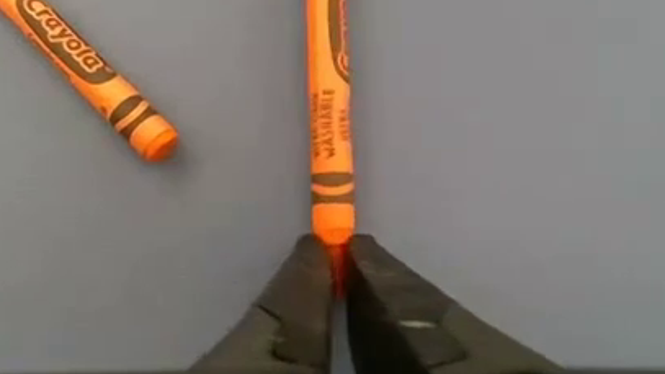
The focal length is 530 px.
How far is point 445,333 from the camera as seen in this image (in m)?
0.068

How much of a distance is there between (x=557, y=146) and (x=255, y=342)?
0.284ft

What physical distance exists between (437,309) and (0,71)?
103 millimetres

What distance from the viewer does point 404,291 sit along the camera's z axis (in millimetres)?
81

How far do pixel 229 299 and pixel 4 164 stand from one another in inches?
2.20

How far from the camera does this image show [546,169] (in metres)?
0.121

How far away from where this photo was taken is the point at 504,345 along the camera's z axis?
0.066m

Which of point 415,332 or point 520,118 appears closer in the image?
point 415,332

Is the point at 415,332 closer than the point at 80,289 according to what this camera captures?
Yes

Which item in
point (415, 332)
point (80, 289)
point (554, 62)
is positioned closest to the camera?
point (415, 332)

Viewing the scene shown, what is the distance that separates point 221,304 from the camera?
0.349 feet

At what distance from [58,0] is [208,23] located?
0.035m

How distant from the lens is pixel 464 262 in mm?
114

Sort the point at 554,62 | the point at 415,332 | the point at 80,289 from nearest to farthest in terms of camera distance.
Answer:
the point at 415,332 < the point at 80,289 < the point at 554,62

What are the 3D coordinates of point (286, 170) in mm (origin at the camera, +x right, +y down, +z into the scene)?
(-10, -3, 114)

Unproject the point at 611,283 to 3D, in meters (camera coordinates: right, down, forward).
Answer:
(0.058, 0.020, 0.117)

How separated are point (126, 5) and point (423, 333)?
96 mm

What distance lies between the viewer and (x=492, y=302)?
0.113 metres

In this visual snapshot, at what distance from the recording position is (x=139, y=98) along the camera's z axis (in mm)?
108

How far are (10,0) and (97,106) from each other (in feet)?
0.100

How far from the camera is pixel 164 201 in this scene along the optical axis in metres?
0.109

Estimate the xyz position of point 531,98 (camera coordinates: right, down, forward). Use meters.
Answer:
(0.044, -0.020, 0.124)

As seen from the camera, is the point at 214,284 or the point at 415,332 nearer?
the point at 415,332
